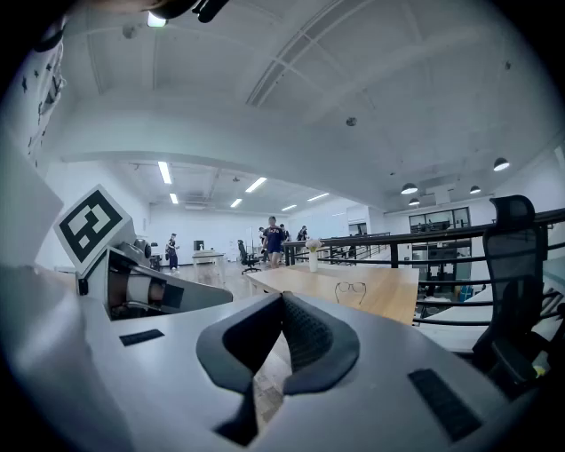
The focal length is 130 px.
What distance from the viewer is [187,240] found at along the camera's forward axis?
198.03 inches

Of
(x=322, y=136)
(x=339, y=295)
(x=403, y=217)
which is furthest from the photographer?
(x=403, y=217)

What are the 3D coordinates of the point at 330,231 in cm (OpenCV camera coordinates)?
(191.5, 21.6, 522.5)

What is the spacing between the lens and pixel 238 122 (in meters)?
1.761

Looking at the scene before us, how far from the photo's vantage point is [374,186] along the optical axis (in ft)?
13.948

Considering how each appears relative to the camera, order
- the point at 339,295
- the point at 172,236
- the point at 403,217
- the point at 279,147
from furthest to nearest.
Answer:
the point at 403,217
the point at 172,236
the point at 279,147
the point at 339,295

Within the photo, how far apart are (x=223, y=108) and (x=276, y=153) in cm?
115.2

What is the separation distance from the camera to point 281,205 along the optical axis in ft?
18.771

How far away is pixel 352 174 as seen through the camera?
133.69 inches

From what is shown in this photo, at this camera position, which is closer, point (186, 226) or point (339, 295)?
point (339, 295)

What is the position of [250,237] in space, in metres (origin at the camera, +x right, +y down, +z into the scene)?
(-1.395, 0.512, 5.825)

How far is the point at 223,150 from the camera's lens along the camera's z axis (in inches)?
64.06

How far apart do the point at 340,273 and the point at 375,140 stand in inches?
136.42

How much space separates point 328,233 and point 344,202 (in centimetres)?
144.7

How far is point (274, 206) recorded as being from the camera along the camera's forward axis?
5.749 m

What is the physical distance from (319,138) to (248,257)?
3888 millimetres

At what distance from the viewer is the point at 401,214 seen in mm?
4885

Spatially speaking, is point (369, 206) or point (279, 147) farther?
point (369, 206)

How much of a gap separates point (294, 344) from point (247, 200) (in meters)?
5.879

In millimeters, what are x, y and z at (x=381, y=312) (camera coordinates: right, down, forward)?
(359, 313, 370)

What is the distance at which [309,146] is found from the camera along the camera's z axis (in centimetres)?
256.0

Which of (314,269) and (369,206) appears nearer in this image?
(314,269)

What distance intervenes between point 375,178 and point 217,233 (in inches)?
262.66
